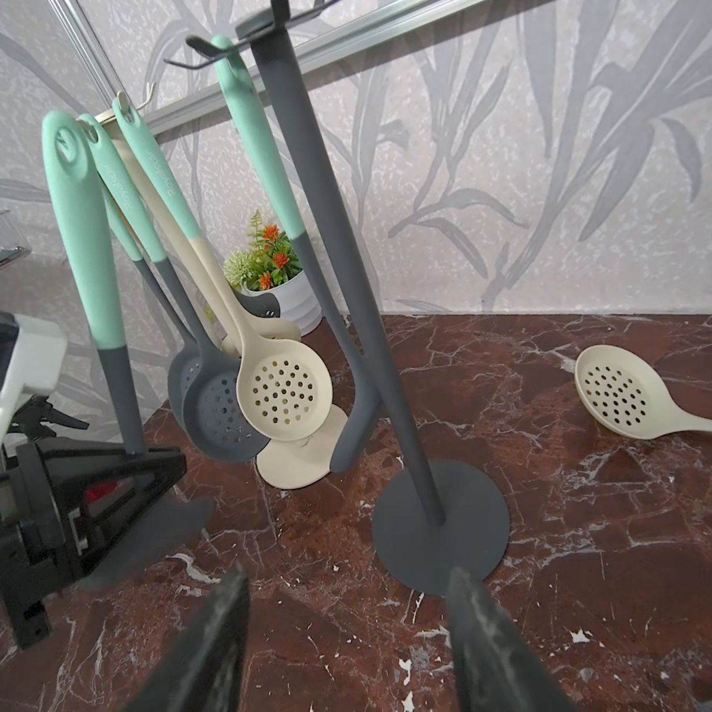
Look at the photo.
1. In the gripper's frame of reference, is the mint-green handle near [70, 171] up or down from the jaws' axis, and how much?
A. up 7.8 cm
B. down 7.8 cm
A. up 7.8 cm
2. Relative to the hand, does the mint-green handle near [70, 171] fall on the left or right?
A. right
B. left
B. left
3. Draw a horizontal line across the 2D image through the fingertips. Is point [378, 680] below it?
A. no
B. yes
B. yes
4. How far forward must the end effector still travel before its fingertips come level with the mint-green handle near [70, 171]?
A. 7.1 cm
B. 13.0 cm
B. 13.0 cm
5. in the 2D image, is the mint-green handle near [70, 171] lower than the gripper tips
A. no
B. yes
A. no
